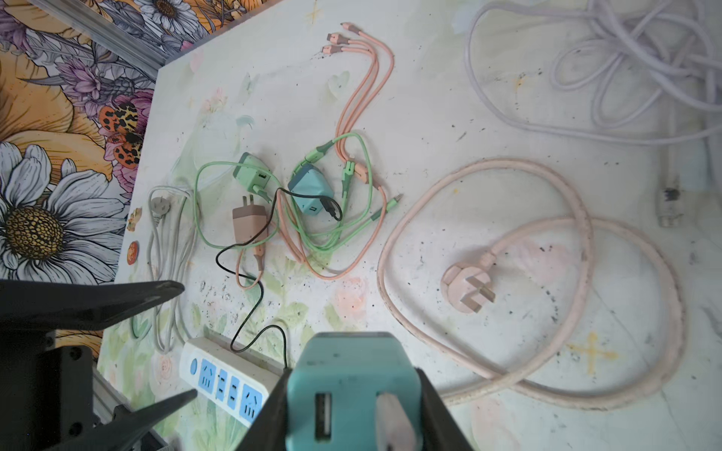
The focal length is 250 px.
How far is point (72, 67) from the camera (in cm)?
56.5
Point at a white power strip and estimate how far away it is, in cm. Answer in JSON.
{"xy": [237, 384], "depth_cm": 30.8}
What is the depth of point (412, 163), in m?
0.264
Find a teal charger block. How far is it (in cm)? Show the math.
Position in the image: (352, 367)
Opposite edges: (286, 391), (421, 391)
Span in pixels = 421 - 286 = 135 px
Physical span ≈ 4.0 cm
Depth = focal length · physical span / span in pixels = 250 · 4.0 / 135 = 7.4 cm
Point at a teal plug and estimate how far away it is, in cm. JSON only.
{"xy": [254, 180], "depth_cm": 35.8}
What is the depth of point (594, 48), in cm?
20.1
